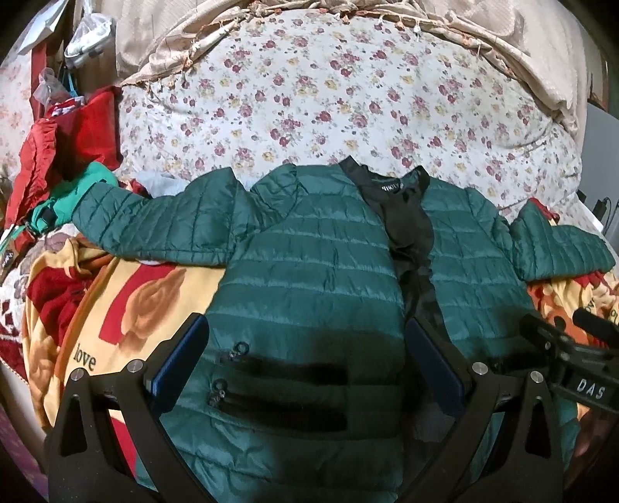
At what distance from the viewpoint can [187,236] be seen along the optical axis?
298mm

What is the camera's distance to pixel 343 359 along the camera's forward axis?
0.636ft

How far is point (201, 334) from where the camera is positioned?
3.86 inches

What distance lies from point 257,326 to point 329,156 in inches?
14.55

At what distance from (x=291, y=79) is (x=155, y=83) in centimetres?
40.8

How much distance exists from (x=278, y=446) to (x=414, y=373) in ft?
0.414

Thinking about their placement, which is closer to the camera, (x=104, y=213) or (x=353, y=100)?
(x=104, y=213)

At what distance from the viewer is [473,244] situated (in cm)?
31.8

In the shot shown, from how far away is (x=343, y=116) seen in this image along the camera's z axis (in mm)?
441

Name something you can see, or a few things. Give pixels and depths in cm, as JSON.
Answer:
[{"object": "dark green quilted jacket", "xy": [309, 271], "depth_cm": 28.1}, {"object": "floral quilt", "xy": [329, 104], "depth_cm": 43.5}]

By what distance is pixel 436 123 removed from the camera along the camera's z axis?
1.404 feet

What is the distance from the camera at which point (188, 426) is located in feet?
0.450

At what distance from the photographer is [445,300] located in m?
0.244

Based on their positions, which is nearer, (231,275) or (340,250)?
(231,275)

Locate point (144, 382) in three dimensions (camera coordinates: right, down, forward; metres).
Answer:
(-0.054, 0.043, 0.058)

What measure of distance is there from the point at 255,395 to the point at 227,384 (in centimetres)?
2.7

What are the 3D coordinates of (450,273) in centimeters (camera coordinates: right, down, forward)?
(19.6, 2.7, 28.3)

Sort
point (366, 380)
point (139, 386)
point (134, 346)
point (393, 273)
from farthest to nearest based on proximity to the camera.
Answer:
point (393, 273)
point (134, 346)
point (366, 380)
point (139, 386)
